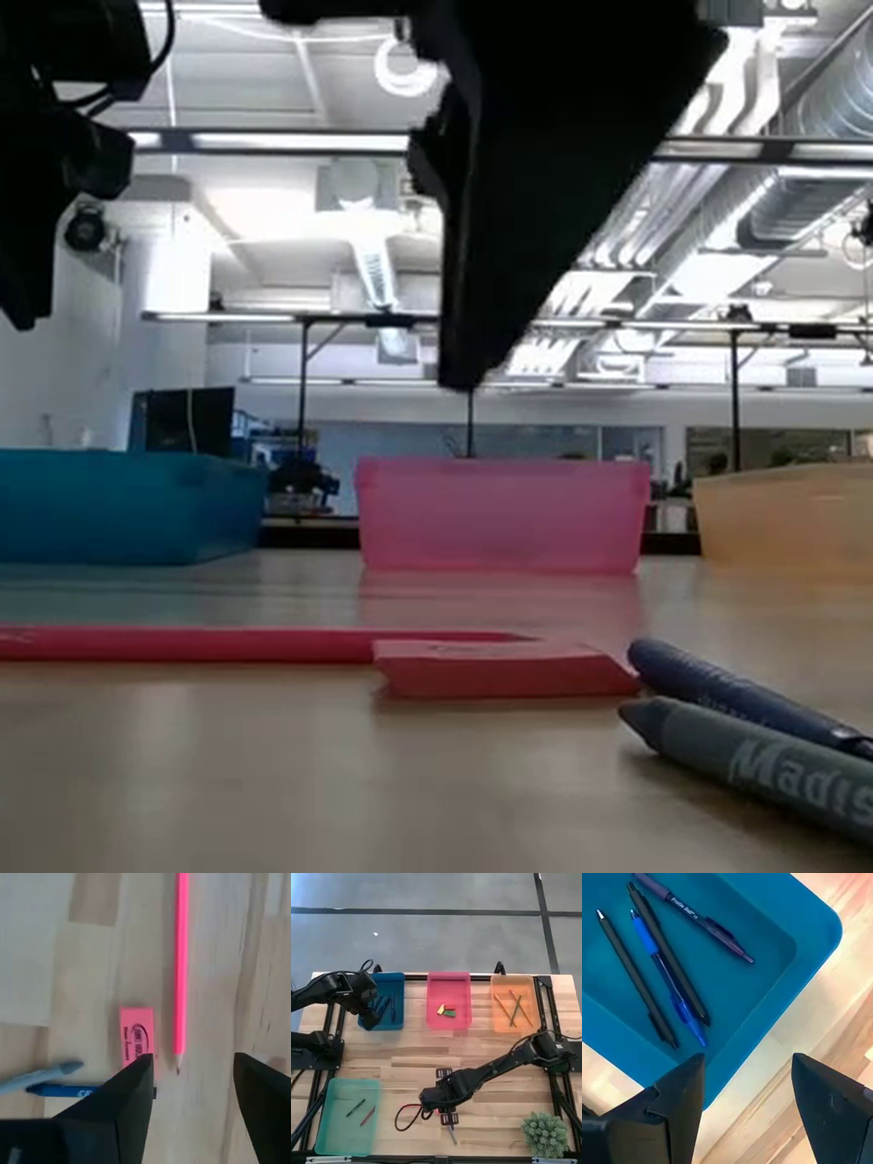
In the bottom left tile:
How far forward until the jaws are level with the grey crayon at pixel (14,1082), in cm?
4.9 cm.
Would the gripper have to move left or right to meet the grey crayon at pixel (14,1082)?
Left.
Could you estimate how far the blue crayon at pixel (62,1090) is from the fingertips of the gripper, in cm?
10.7 cm.
